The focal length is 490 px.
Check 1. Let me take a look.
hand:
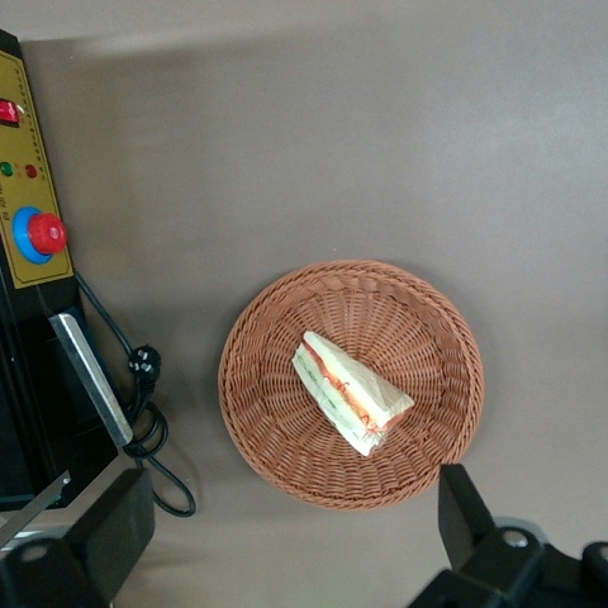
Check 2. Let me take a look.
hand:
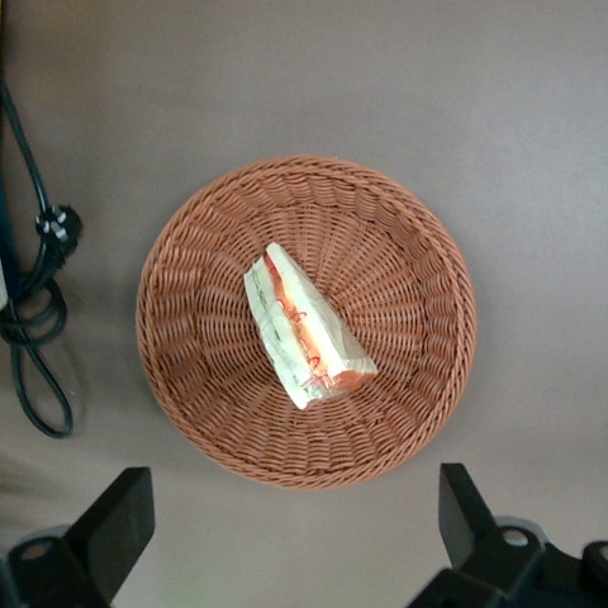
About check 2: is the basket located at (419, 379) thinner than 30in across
yes
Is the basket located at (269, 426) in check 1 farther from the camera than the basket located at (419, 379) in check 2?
yes
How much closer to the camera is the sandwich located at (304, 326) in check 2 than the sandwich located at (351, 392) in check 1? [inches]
4.7in
